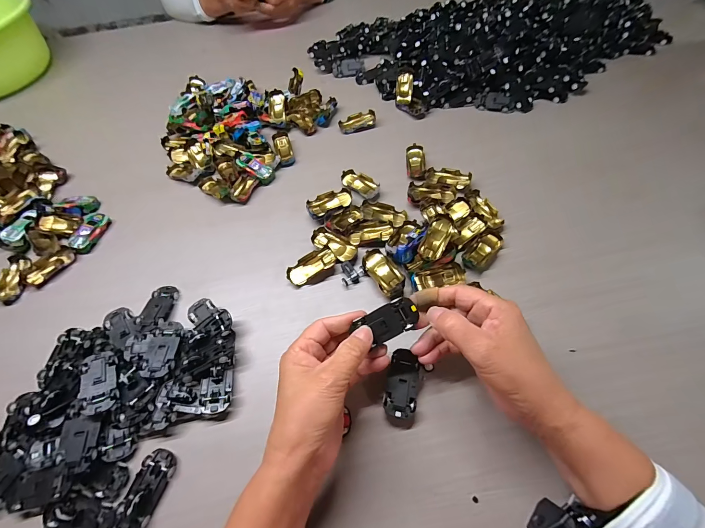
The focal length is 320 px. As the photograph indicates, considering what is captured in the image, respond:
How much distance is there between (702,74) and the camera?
1.875 ft

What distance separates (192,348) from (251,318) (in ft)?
0.228

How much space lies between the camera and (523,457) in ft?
0.934

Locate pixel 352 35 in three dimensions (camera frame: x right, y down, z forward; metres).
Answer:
(0.001, -0.482, 0.667)

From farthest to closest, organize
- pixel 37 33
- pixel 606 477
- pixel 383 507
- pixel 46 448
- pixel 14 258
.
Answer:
pixel 37 33 > pixel 14 258 > pixel 46 448 > pixel 383 507 > pixel 606 477

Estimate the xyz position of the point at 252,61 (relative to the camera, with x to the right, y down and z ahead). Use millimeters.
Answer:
(-257, -520, 808)

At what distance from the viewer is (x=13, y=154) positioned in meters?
0.559

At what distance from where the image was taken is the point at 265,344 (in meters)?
0.360

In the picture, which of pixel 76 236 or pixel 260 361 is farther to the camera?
pixel 76 236

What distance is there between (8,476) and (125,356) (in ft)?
0.446

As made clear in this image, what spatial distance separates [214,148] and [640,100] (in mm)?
790

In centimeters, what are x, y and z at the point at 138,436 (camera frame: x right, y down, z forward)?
(-21.6, 17.4, 31.8)

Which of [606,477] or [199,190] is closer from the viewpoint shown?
[606,477]

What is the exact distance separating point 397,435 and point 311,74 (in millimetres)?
660

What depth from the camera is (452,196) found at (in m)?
0.433

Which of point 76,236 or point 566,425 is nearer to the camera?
point 566,425

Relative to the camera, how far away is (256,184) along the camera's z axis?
19.18 inches

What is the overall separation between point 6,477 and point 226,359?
8.80 inches

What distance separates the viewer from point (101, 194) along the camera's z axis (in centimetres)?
51.3

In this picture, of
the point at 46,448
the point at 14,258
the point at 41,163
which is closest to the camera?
the point at 46,448

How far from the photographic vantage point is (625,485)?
0.699 feet

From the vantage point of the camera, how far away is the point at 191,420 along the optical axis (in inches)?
12.89

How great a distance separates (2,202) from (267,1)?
650 millimetres
